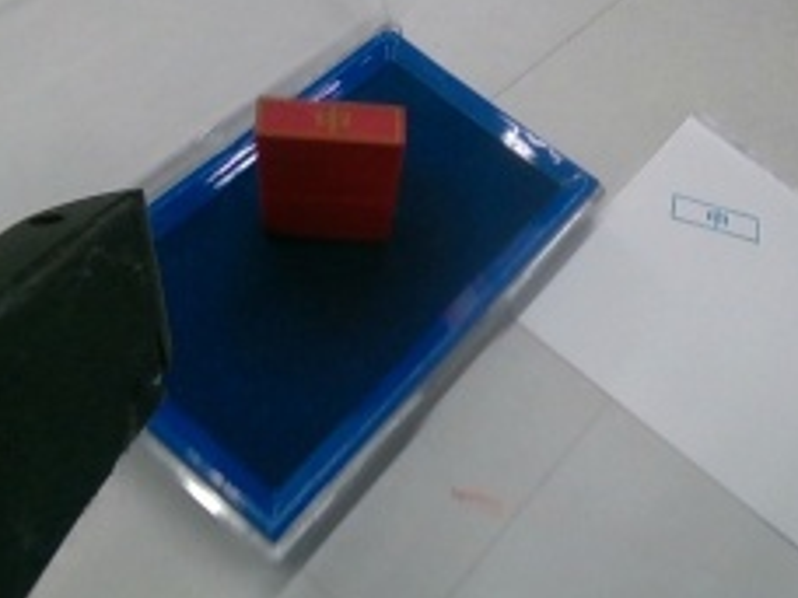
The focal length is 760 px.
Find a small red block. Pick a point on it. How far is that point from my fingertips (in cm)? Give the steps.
Where the fingertips would meet: pixel (520, 257), depth ≈ 10.8 cm
Small red block: pixel (327, 166), depth ≈ 17.2 cm
Ahead = object depth - fingertip depth = 17.2 - 10.8 = 6.4 cm
Right of the fingertips ≈ -4.1 cm
Down from the fingertips ≈ -2.4 cm
Total distance = √(ahead² + right² + down²) = √(6.4² + (-4.1)² + (-2.4)²) = 8.0 cm
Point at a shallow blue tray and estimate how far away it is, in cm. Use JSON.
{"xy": [274, 379], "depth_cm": 17.9}
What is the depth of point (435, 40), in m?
0.261
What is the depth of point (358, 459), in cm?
17.6
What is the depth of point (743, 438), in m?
0.212
